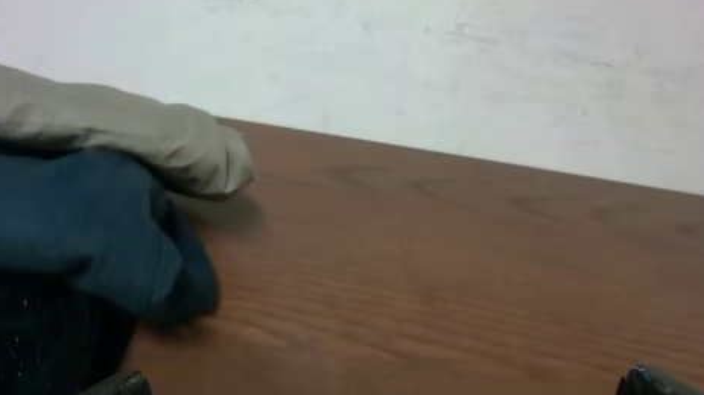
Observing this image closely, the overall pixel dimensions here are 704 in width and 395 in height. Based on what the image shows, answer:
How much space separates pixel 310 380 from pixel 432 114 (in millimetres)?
391

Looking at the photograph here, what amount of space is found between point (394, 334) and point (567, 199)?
1.057 ft

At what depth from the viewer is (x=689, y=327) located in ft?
1.24

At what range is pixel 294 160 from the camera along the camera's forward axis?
0.55 meters

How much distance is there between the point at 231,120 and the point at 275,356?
0.38 meters

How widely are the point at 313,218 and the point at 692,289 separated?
35.3cm

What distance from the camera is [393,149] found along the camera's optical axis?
1.998 feet

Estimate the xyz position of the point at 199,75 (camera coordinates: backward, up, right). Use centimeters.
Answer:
(-60.2, 14.3, -17.8)

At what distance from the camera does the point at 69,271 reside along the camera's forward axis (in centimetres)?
23.0

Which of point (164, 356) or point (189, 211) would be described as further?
point (189, 211)

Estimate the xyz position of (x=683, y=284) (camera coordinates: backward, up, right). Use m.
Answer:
(-0.431, -0.081, 0.308)

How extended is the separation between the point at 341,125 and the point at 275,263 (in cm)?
27.4

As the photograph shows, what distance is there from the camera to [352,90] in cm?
59.5

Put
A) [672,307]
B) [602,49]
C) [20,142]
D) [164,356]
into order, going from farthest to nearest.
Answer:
1. [602,49]
2. [672,307]
3. [164,356]
4. [20,142]

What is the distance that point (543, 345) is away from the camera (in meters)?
0.34

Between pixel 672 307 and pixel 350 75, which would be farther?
pixel 350 75

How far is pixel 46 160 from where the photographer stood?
268 mm

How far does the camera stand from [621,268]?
0.44m

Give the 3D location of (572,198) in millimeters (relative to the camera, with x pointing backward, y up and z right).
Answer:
(-557, -1, 257)

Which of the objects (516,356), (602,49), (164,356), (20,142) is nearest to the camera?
(20,142)

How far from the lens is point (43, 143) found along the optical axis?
268 millimetres

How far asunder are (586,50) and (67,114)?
51.3 centimetres

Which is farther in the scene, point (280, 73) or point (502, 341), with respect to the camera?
point (280, 73)
